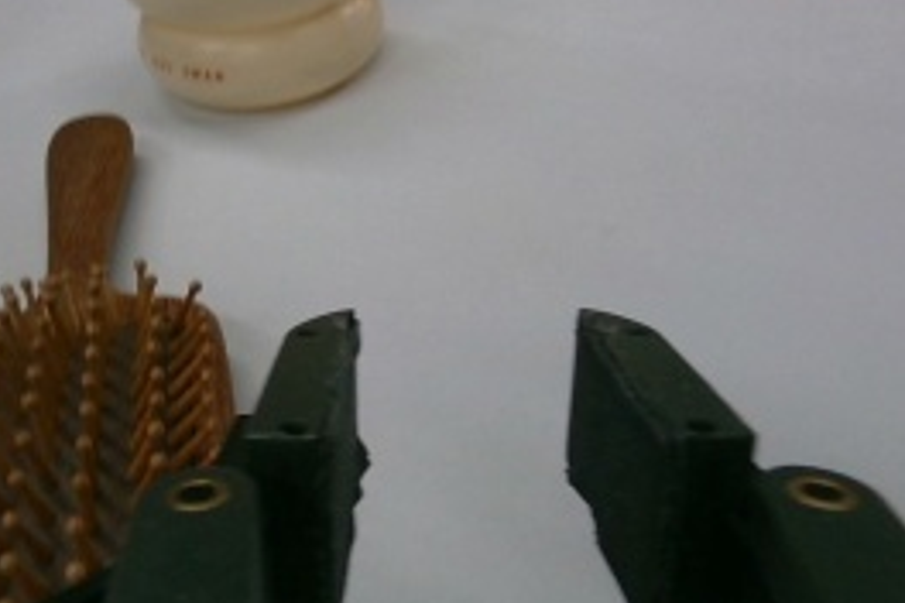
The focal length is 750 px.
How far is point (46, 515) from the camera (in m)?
0.14
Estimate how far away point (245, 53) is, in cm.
27.8
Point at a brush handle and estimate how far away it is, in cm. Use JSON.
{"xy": [87, 152], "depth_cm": 26.3}
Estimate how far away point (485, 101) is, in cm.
29.0
